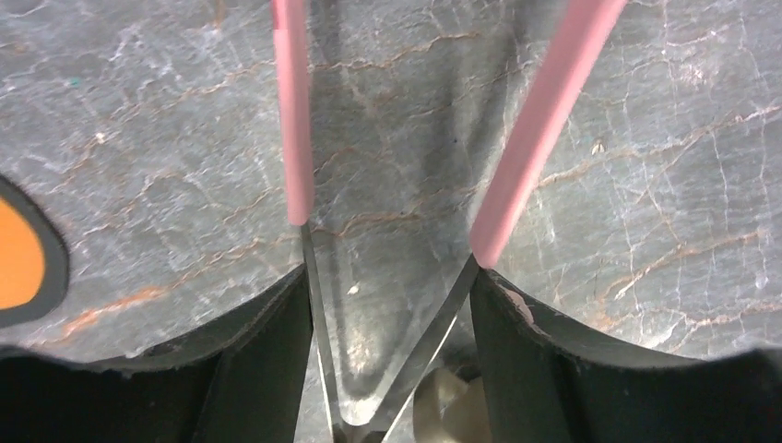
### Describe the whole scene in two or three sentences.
Two black gripper fingers reach in from the bottom of the view, around a V-shaped metal tool with pink upper arms. Beneath is a grey, stone-like surface with brownish veins and bright light reflections. A rounded orange item with a dark rim is partly visible at the left, and a shiny brownish object is partly hidden at the bottom.

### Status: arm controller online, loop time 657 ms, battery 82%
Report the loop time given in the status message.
657 ms

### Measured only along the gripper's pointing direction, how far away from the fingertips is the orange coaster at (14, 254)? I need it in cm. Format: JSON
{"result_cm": 1.0}

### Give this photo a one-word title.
Gripper

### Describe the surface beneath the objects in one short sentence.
It is a grey, stone-like surface with brownish veins and shiny reflections.

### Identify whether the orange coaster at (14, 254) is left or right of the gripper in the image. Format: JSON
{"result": "left"}

